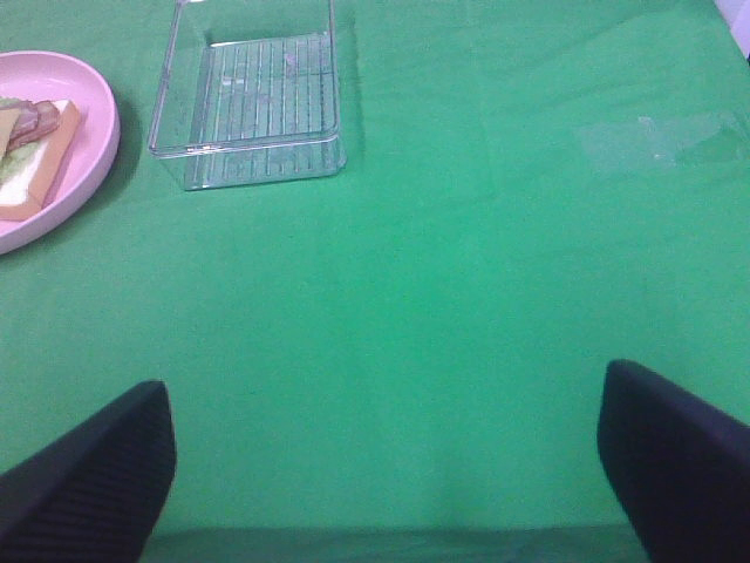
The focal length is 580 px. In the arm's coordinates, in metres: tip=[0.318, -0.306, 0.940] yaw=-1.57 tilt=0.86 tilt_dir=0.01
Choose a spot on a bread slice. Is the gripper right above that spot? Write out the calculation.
Bread slice: at (25, 190)
Spot straight below the gripper: (370, 513)
Gap right in the image ≈ -0.242 m
Gap up in the image ≈ 0.214 m
Image right, in the arm's axes = (cos(yaw), sin(yaw)) = (cos(-1.57), sin(-1.57)) = (0.001, -1.000)
Image up, in the arm's axes = (-sin(yaw), cos(yaw)) = (1.000, 0.001)
Move = gap right * image right + gap up * image up = -0.242 * (0.001, -1.000) + 0.214 * (1.000, 0.001) = (0.214, 0.242) m
Goal = tip + move = (0.318, -0.306) + (0.214, 0.242) = (0.532, -0.064) m
Length of the move = sqrt(0.214^2 + 0.242^2) = 0.323 m
Lined up (within 0.02 m)? 0.323 >= 0.02, so no
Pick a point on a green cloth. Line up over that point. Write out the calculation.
Green cloth: at (381, 340)
Spot straight below the gripper: (370, 513)
Gap right in the image ≈ 0.008 m
Gap up in the image ≈ 0.097 m
Image right, in the arm's axes = (cos(yaw), sin(yaw)) = (cos(-1.57), sin(-1.57)) = (0.001, -1.000)
Image up, in the arm's axes = (-sin(yaw), cos(yaw)) = (1.000, 0.001)
Move = gap right * image right + gap up * image up = 0.008 * (0.001, -1.000) + 0.097 * (1.000, 0.001) = (0.097, -0.008) m
Goal = tip + move = (0.318, -0.306) + (0.097, -0.008) = (0.415, -0.314) m
Length of the move = sqrt(0.097^2 + (-0.008)^2) = 0.097 m
Lined up already (within 0.02 m)? 0.097 >= 0.02, so no
